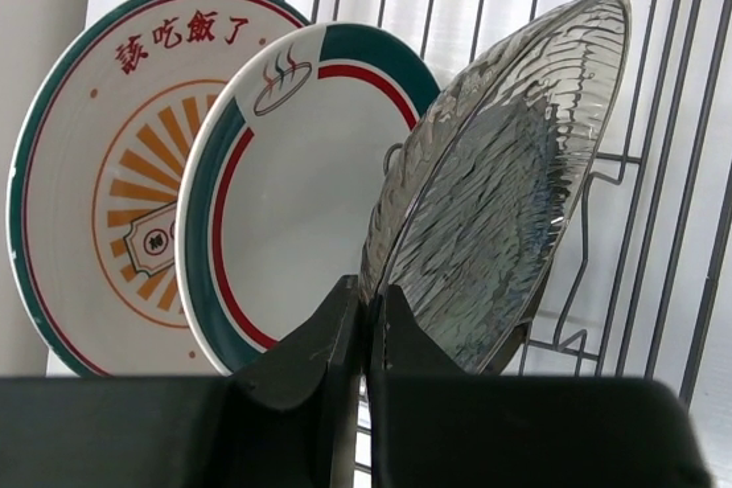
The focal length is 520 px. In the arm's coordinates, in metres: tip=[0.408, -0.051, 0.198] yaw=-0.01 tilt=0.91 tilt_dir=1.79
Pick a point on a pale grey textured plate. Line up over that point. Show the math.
Pale grey textured plate: at (485, 180)
Where the gripper would land: (469, 258)
Error right in the image ≈ 0.029 m
Error up in the image ≈ 0.033 m
Image right, in the arm's axes = (cos(yaw), sin(yaw)) = (cos(-0.01), sin(-0.01)) = (1.000, -0.010)
Image up, in the arm's axes = (-sin(yaw), cos(yaw)) = (0.010, 1.000)
Move = error right × image right + error up × image up = 0.029 × (1.000, -0.010) + 0.033 × (0.010, 1.000) = (0.029, 0.033) m
Target = tip + move = (0.408, -0.051) + (0.029, 0.033) = (0.437, -0.018) m
Distance to move = √(0.029² + 0.033²) = 0.044 m
Lined up before the move (within 0.02 m)? 0.044 ≥ 0.02, so no
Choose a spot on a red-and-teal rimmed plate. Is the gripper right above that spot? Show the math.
Red-and-teal rimmed plate: at (282, 181)
Where the gripper would land: (469, 258)
Error right in the image ≈ -0.061 m
Error up in the image ≈ 0.037 m
Image right, in the arm's axes = (cos(yaw), sin(yaw)) = (cos(-0.01), sin(-0.01)) = (1.000, -0.010)
Image up, in the arm's axes = (-sin(yaw), cos(yaw)) = (0.010, 1.000)
Move = error right × image right + error up × image up = -0.061 × (1.000, -0.010) + 0.037 × (0.010, 1.000) = (-0.061, 0.038) m
Target = tip + move = (0.408, -0.051) + (-0.061, 0.038) = (0.347, -0.013) m
Distance to move = √((-0.061)² + 0.038²) = 0.072 m
Lined up (within 0.02 m)? 0.072 ≥ 0.02, so no
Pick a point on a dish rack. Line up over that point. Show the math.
Dish rack: at (632, 168)
Where the gripper would land: (469, 258)
Error right in the image ≈ 0.094 m
Error up in the image ≈ 0.052 m
Image right, in the arm's axes = (cos(yaw), sin(yaw)) = (cos(-0.01), sin(-0.01)) = (1.000, -0.010)
Image up, in the arm's axes = (-sin(yaw), cos(yaw)) = (0.010, 1.000)
Move = error right × image right + error up × image up = 0.094 × (1.000, -0.010) + 0.052 × (0.010, 1.000) = (0.095, 0.051) m
Target = tip + move = (0.408, -0.051) + (0.095, 0.051) = (0.503, 0.000) m
Distance to move = √(0.095² + 0.051²) = 0.108 m
Lined up before the move (within 0.02 m)? 0.108 ≥ 0.02, so no
